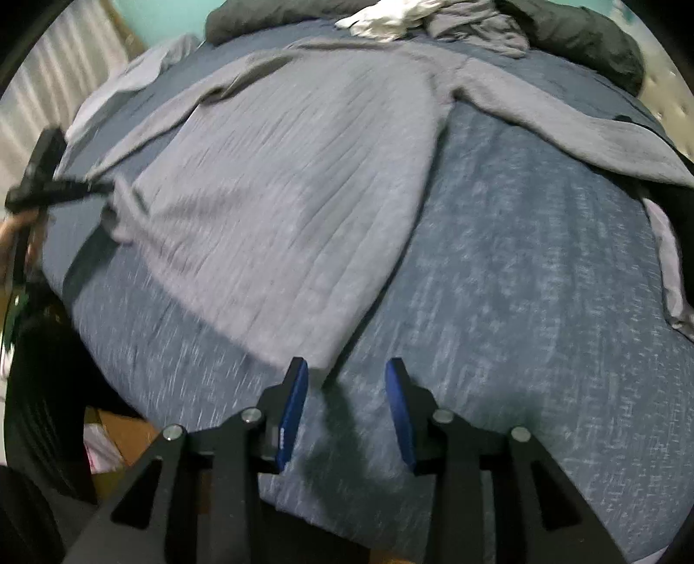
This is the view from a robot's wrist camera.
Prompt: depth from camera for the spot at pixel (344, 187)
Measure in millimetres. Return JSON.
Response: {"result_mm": 207}

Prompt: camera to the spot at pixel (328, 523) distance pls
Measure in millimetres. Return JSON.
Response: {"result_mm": 117}

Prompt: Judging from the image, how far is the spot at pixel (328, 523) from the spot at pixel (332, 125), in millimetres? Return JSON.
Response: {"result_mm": 342}

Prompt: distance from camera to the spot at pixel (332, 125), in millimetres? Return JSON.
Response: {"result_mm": 242}

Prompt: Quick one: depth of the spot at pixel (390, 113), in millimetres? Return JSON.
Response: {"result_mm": 241}

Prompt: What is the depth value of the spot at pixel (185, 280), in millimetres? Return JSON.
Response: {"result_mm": 202}

